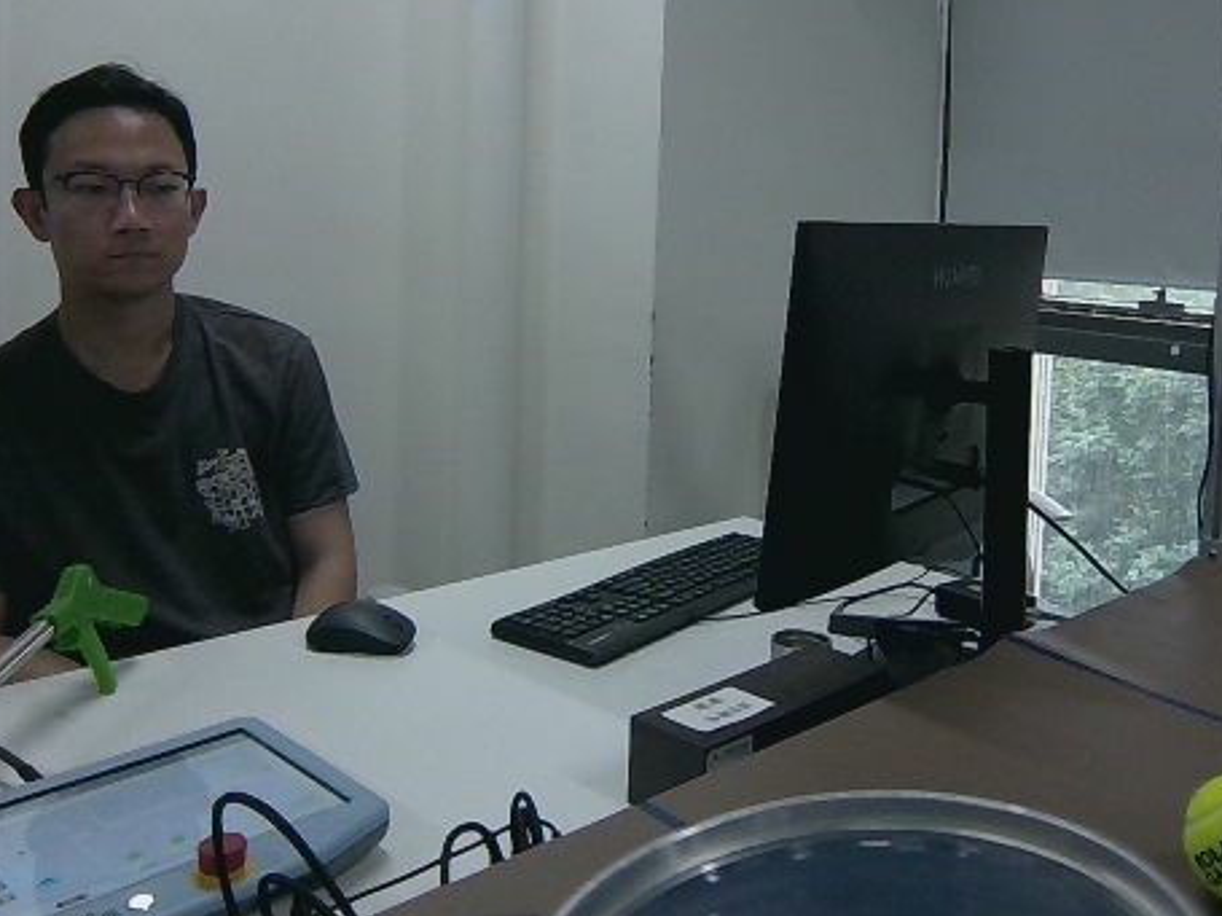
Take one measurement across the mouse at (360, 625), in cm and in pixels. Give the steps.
True size ≈ 10.0 cm
Edges: (310, 625), (414, 625)
Size in the image = 414 − 310 = 104 px
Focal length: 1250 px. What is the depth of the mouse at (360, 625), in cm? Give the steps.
Distance from the camera = focal length × true size / size in the image = 1250 × 10.0 / 104 = 120.2 cm
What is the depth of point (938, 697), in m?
0.92
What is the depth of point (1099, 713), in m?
0.90
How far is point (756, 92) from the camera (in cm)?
253.3
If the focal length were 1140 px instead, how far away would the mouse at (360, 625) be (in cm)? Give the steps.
Distance from the camera = focal length × true size / size in the image = 1140 × 10.0 / 104 = 109.6 cm
